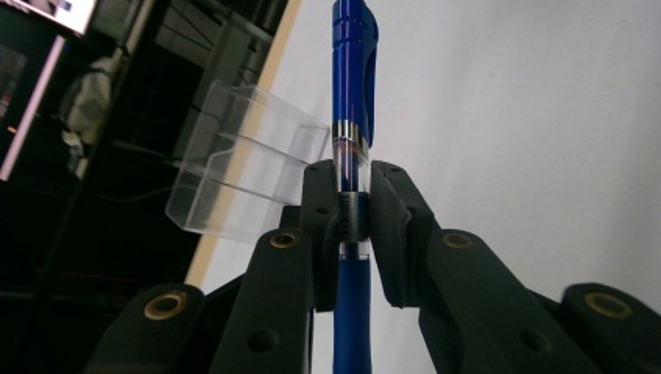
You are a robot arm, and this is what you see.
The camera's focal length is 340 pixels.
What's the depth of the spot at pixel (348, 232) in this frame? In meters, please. It's 0.097 m away.
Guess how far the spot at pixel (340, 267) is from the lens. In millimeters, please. Approximately 95 mm.
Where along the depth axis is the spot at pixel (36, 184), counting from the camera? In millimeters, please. That's 1389 mm.
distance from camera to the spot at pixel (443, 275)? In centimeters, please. 6.5 cm, roughly.
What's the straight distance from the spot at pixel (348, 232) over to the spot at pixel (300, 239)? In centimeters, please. Approximately 2.6 cm.
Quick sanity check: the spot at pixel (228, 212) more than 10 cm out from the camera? yes
